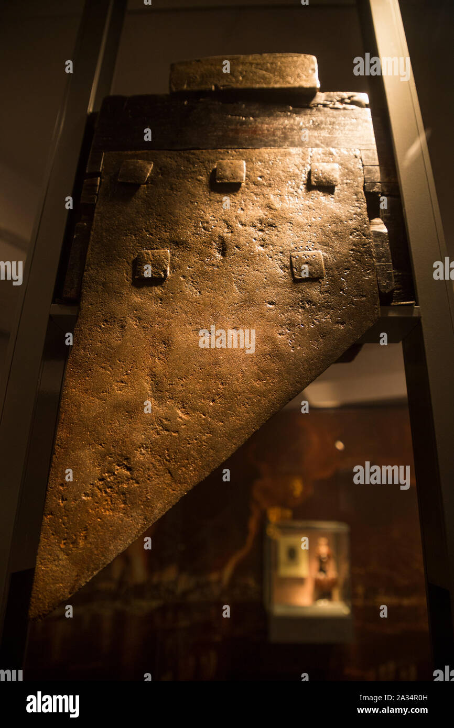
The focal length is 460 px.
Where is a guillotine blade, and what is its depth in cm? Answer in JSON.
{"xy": [194, 330], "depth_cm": 45.7}
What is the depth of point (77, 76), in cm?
58.0
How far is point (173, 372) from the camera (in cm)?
44.3
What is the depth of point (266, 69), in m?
0.552
